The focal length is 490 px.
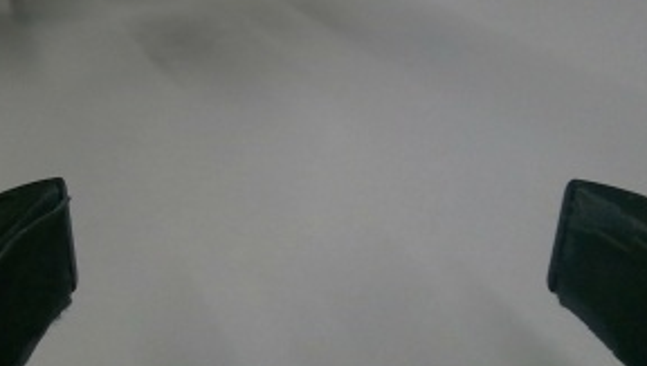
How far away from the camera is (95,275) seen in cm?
17.1

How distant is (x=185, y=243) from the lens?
0.184 metres

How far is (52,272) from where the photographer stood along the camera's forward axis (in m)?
0.070

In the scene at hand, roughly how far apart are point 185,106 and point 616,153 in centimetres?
20.8

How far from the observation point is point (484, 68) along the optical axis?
0.293 meters

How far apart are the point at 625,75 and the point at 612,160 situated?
0.287 feet

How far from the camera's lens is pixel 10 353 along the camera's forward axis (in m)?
0.061

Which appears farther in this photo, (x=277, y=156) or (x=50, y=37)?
(x=50, y=37)

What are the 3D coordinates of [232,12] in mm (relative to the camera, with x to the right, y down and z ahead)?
(-68, -129, 357)

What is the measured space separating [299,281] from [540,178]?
0.116 metres

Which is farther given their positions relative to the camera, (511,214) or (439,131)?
(439,131)

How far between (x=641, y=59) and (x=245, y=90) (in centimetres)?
23.2

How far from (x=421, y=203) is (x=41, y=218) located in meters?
0.159

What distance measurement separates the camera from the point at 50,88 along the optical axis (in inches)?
10.60

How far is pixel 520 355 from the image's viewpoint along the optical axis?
0.509ft

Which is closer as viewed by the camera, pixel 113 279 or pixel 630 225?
pixel 630 225

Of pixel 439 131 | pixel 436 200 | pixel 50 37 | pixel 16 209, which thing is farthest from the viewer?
pixel 50 37

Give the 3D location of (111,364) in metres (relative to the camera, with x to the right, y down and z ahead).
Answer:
(-0.065, 0.056, 0.146)

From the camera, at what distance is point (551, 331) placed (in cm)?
16.2

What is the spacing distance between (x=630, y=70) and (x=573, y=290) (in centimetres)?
25.3

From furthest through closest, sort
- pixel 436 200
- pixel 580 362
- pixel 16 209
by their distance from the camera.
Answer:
pixel 436 200, pixel 580 362, pixel 16 209

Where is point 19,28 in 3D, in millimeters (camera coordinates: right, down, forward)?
(-226, -115, 334)

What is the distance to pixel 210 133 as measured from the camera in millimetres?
239
